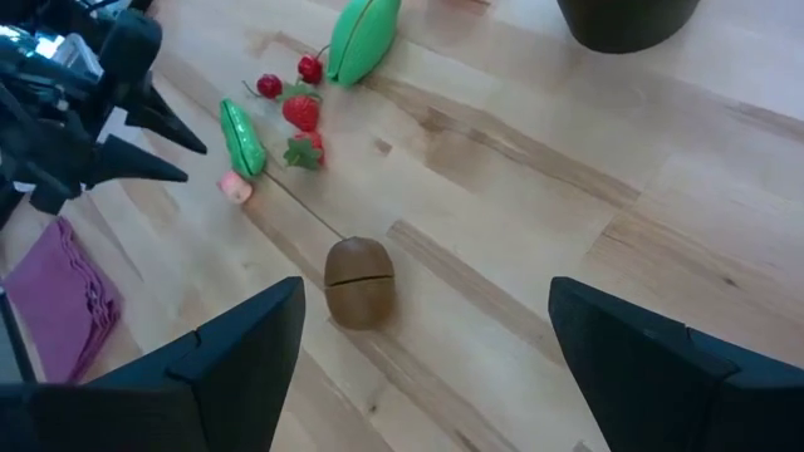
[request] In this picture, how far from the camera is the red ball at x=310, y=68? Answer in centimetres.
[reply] 38.6 centimetres.
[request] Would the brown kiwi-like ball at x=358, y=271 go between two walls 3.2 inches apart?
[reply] Yes.
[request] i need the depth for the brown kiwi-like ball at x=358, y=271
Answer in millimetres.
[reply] 275 millimetres.
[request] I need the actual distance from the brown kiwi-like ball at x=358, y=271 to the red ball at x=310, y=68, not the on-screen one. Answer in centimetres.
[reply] 21.9 centimetres.
